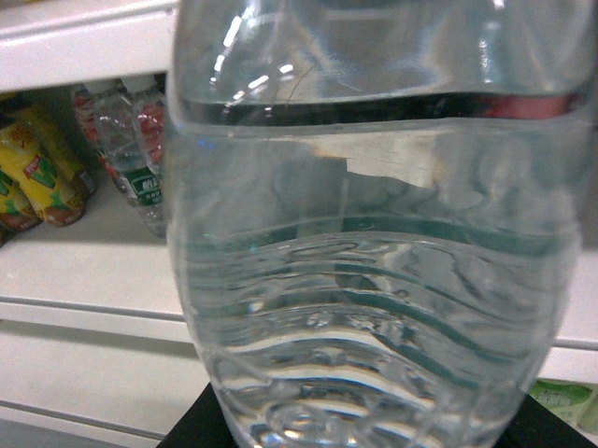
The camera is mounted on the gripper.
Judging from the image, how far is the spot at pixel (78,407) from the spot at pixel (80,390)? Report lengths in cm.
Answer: Just about 3.2 centimetres.
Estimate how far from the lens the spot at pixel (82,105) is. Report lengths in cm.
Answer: About 49.7 centimetres.
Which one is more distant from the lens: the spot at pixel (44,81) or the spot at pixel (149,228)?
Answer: The spot at pixel (149,228).
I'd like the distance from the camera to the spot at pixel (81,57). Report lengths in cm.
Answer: The spot at pixel (81,57) sits about 23.2 centimetres away.
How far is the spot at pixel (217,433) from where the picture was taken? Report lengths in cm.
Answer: 7.2 centimetres, roughly.
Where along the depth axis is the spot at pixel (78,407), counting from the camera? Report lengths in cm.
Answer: It's about 64.8 centimetres away.
